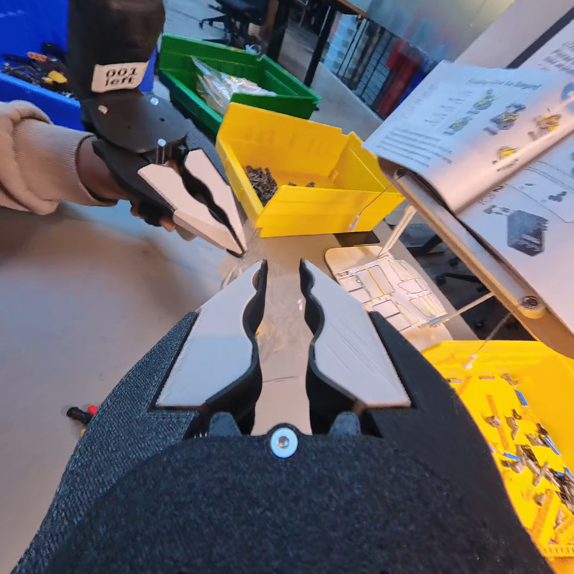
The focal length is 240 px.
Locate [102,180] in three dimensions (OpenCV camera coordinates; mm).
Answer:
(-173, -100, 226)

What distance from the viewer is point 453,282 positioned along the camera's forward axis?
1.850 metres

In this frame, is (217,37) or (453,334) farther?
(217,37)

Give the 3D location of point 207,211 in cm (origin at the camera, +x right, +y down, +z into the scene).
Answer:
(-6.9, -6.5, 20.8)

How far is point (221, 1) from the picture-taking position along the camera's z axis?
98.63 inches

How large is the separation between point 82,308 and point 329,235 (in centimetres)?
37.4

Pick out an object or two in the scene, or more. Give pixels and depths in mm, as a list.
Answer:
- white label (116, 77): 179 mm

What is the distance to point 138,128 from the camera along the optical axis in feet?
0.642

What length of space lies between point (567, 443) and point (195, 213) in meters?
0.553

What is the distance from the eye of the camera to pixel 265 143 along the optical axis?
45.6 cm

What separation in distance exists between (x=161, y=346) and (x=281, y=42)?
4583mm

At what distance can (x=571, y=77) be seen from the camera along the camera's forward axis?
204 millimetres

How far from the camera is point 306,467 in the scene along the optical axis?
0.157ft

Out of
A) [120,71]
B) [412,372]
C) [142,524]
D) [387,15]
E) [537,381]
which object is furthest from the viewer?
[387,15]

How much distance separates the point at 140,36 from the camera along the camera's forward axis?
0.503 ft

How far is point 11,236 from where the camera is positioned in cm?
25.0

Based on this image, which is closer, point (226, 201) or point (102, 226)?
point (226, 201)

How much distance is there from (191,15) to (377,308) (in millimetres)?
5159
